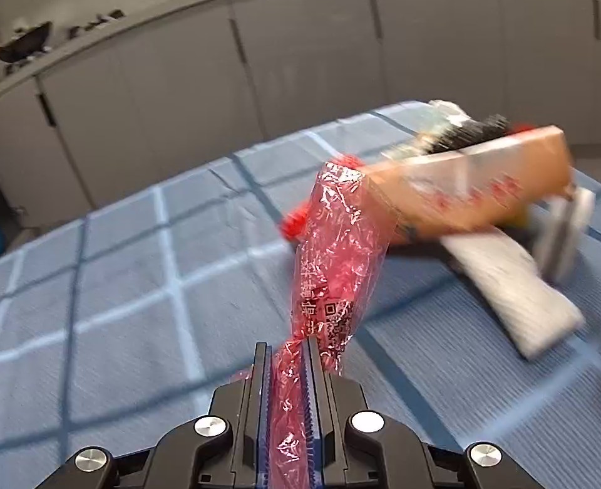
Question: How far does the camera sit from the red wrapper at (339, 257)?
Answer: 5.6 in

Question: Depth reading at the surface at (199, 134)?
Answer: 50.7 in

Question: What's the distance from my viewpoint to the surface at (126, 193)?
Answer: 57.2 in

